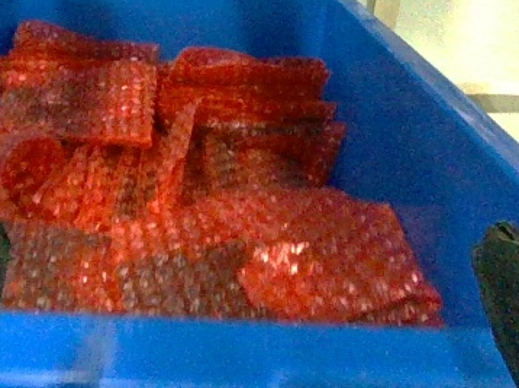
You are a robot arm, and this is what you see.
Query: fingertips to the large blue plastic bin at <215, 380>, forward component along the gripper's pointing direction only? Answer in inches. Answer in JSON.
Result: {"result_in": 0.4}
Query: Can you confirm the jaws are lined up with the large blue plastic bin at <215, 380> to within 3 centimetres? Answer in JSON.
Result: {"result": false}
